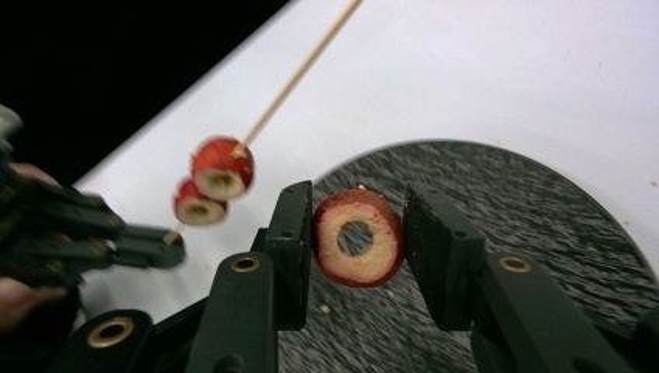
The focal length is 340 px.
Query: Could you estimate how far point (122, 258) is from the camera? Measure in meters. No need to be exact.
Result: 0.21 m
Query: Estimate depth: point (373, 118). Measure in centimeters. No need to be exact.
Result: 29 cm
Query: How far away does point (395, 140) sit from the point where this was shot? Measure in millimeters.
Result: 269 mm
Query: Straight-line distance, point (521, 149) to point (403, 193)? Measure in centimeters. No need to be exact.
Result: 8 cm
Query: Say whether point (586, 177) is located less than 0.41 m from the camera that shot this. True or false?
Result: true
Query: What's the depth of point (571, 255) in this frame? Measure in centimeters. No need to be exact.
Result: 16 cm
